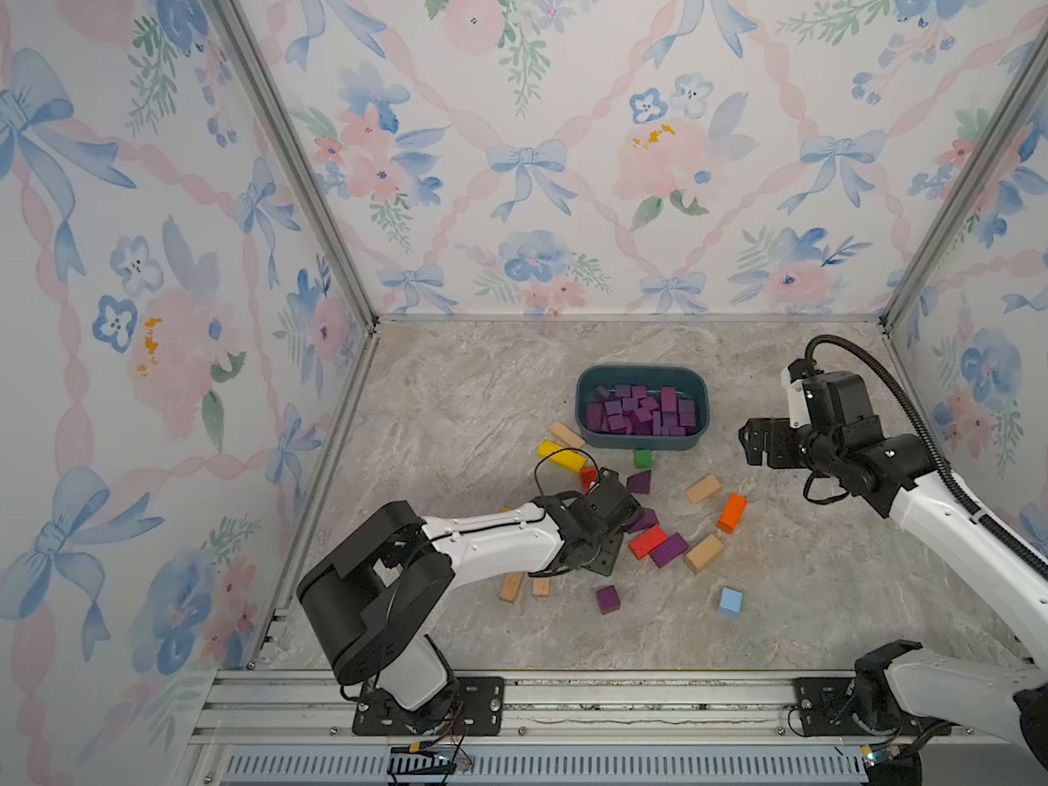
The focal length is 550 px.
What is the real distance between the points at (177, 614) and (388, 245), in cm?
71.3
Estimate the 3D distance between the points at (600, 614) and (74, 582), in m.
0.63
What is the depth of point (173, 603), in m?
0.70
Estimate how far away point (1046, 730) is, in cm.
43.4
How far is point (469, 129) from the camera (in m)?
0.94
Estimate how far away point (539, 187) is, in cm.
102.2
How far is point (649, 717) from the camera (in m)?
0.75
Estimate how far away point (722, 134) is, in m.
0.95
